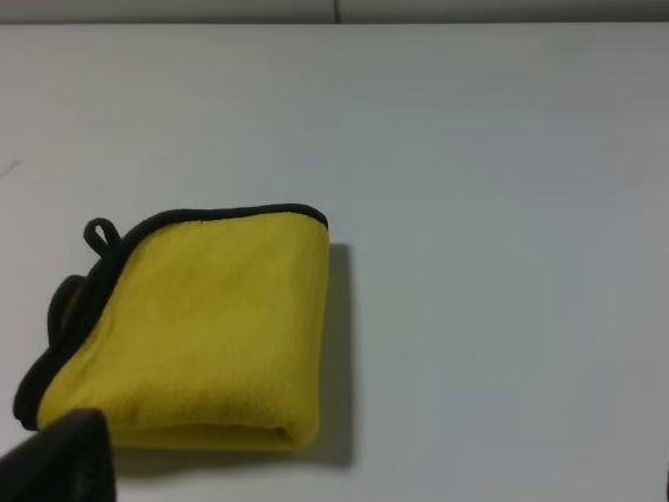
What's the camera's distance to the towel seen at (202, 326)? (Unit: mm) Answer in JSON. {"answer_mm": 395}
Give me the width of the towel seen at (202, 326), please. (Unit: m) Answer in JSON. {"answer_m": 0.16}
